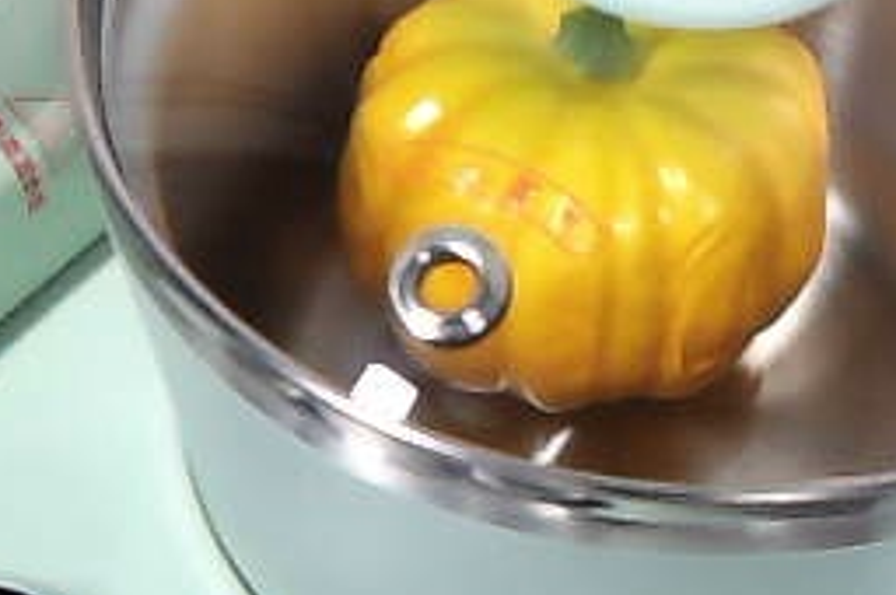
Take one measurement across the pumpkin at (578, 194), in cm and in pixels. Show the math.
Actual span ≈ 7.8 cm
Edge pixels: (350, 127), (816, 265)
Span in the image = √((816 − 350)² + (265 − 127)²) = 486 px
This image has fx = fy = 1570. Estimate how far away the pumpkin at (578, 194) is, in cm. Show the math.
Depth = focal length × actual span ÷ span in the image = 1570 × 7.8 ÷ 486 = 25.2 cm
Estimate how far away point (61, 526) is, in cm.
26.6
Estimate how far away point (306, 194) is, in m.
0.264
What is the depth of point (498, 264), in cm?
23.4
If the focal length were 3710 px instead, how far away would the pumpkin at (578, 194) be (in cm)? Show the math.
Depth = focal length × actual span ÷ span in the image = 3710 × 7.8 ÷ 486 = 59.5 cm
